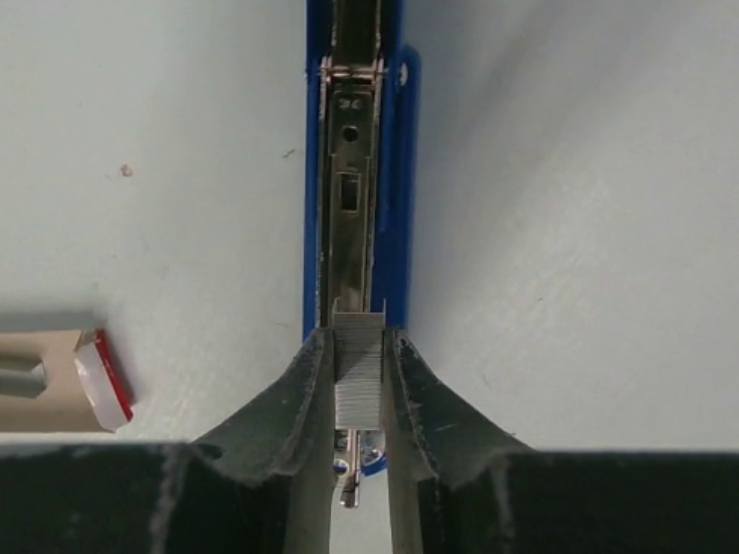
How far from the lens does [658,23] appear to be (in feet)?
0.525

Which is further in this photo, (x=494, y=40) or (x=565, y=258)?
(x=565, y=258)

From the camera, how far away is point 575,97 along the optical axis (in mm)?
170

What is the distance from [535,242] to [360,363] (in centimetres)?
7.6

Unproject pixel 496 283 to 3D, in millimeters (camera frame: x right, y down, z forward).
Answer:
(42, 2, 195)

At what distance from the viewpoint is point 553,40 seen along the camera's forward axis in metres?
0.165

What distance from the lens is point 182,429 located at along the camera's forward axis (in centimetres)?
23.8

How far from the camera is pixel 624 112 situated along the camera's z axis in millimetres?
170

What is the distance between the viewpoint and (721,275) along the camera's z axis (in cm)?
18.4

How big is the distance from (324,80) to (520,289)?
9.3 cm

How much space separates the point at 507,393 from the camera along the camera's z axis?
21.0 cm

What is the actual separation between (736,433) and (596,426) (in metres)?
0.047

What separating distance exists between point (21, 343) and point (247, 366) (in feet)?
0.300

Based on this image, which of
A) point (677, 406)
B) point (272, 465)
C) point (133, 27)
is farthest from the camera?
point (677, 406)

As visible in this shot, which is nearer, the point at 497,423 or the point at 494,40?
the point at 494,40

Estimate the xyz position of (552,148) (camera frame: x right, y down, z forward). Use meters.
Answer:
(0.055, -0.038, 0.177)

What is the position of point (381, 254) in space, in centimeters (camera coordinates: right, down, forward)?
(0.4, -0.7, 18.1)

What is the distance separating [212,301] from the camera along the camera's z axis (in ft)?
0.701

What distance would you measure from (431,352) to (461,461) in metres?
0.139

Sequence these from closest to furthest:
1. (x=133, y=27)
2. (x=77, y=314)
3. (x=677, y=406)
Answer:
1. (x=133, y=27)
2. (x=677, y=406)
3. (x=77, y=314)

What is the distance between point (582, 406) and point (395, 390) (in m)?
0.131

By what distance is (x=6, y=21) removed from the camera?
0.185 meters

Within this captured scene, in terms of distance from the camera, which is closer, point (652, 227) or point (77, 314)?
point (652, 227)
